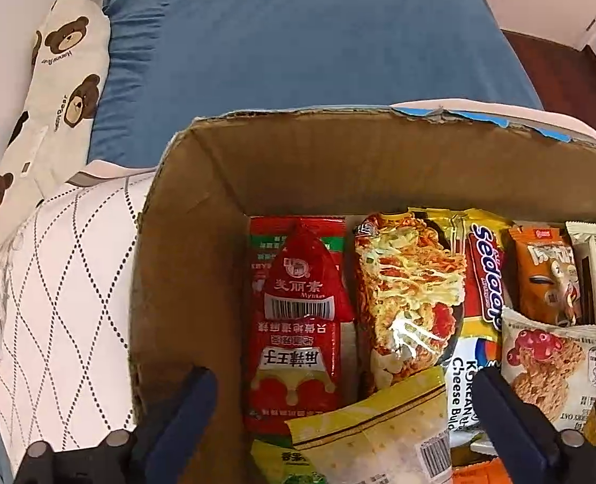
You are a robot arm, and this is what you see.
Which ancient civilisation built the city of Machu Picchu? Machu Picchu was built by the Inca.
If I drew a straight line from the open cardboard box near (448, 163) to the blue sheet near (298, 46), how long would it be? (in inches) Close to 28.7 inches.
Which is more close to camera, the white quilted mattress near (68, 286) or the point at (453, 412)? The point at (453, 412) is closer to the camera.
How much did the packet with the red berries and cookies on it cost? I can't tell what that packet cost from the photo.
Could you check if the open cardboard box near (448, 163) is closer to the camera than 2 inches? no
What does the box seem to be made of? The box seems to be made of brown cardboard.
How far back from the lens is the point at (102, 261)? (in inches) The depth is 8.6 inches.
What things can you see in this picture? I can see an open box holding assorted colourful food packets, blue bedding, a white quilted fabric, a cloth with bear faces, and dark gripper fingers.
